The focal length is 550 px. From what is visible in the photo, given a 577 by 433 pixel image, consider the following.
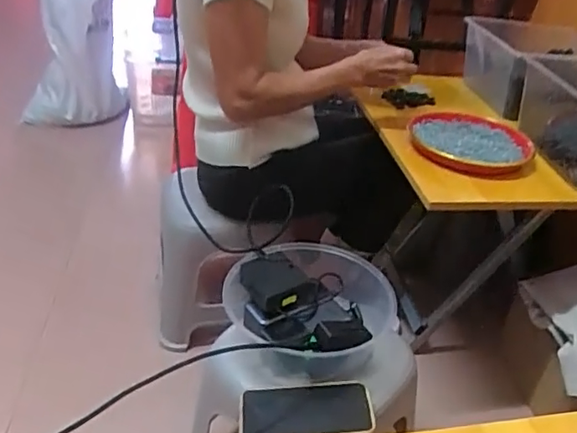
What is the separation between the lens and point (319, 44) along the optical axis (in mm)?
1132

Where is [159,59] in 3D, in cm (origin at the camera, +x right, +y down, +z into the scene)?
(-44.0, -54.0, 199.6)

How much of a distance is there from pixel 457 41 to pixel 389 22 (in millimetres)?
824

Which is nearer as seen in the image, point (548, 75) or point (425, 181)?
point (425, 181)

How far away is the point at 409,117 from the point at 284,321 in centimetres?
47.1

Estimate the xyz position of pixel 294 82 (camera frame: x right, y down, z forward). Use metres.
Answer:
(0.011, -0.211, 0.885)

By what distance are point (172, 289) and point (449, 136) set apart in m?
0.65

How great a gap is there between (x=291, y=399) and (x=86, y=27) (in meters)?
1.70

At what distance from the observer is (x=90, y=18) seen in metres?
2.00

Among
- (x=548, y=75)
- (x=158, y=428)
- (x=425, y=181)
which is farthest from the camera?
(x=158, y=428)

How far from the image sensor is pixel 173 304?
1.20 m

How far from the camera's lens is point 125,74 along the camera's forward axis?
2266 millimetres

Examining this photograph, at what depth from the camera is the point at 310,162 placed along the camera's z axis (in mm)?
1077

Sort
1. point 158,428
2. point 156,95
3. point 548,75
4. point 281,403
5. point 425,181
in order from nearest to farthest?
point 281,403
point 425,181
point 548,75
point 158,428
point 156,95

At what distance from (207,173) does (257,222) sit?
0.433 feet

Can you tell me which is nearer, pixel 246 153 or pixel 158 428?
pixel 246 153

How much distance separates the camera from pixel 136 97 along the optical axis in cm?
235.5

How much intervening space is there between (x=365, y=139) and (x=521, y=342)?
0.59 m

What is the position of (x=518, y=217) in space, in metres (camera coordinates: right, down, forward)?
(0.457, 0.001, 1.059)

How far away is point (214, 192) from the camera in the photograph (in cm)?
109.2

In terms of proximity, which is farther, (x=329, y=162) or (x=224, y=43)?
(x=329, y=162)

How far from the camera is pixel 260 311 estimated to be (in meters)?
0.79

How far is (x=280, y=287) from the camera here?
2.576ft
